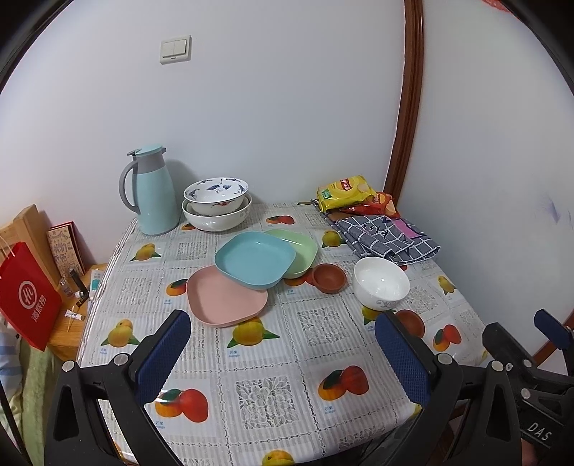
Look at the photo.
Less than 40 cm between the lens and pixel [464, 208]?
no
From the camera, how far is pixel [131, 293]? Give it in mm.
376 mm
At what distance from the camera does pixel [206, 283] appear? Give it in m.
0.417 m
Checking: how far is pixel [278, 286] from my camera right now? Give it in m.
0.437 m
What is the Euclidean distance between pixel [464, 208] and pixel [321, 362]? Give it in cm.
62.1 cm
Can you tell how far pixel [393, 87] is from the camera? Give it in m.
0.578 m
